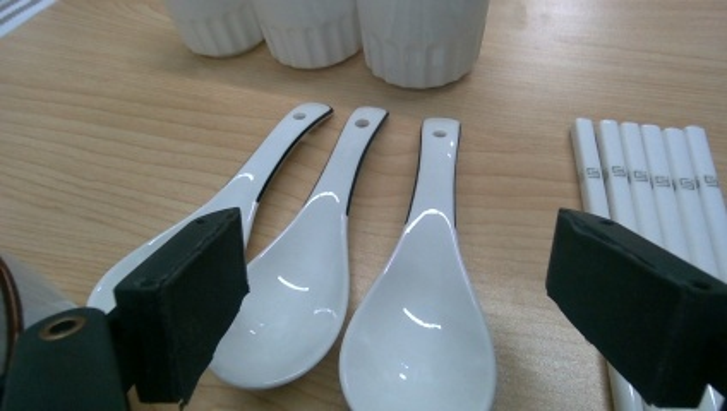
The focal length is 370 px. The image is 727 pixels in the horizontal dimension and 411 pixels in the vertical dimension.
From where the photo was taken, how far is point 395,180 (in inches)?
6.43

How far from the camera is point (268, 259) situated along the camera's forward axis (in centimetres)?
13.5

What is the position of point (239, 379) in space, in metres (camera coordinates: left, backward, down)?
(0.034, -0.102, 0.048)

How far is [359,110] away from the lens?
18.1 centimetres

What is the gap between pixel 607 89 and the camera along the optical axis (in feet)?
0.60

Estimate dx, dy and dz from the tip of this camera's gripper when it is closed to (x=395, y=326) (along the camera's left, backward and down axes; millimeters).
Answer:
(-1, -3, 29)

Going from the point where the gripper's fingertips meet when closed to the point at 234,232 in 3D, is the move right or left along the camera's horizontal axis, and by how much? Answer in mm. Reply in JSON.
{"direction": "left", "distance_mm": 38}

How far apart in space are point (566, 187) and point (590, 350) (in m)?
0.07

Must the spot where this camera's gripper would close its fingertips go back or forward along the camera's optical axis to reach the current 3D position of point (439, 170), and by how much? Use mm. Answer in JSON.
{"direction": "forward", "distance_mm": 36}

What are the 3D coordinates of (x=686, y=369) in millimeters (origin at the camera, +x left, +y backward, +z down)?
(-55, -63, 28)

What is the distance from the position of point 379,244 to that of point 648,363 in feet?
0.30

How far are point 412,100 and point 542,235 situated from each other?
0.09 meters

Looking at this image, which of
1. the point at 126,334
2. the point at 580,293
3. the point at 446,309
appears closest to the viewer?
the point at 126,334

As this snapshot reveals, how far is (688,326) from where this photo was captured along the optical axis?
61mm

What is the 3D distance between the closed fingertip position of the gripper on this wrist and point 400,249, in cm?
2.1

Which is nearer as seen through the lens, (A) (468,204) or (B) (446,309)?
(B) (446,309)

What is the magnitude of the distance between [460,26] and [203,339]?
159 mm

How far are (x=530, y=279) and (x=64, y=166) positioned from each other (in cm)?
22.7

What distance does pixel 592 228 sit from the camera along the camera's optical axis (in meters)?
0.08

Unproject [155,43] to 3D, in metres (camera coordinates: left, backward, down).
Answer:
(0.141, -0.252, -0.111)

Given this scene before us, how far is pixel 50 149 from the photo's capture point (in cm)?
20.0

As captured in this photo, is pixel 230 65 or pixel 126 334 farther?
pixel 230 65

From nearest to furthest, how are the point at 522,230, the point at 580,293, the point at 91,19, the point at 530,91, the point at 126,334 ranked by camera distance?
the point at 126,334 < the point at 580,293 < the point at 522,230 < the point at 530,91 < the point at 91,19

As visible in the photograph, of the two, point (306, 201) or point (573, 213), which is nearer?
point (573, 213)

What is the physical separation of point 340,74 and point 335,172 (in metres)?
0.08

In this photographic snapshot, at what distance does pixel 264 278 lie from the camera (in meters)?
0.13

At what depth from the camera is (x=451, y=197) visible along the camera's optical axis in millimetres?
141
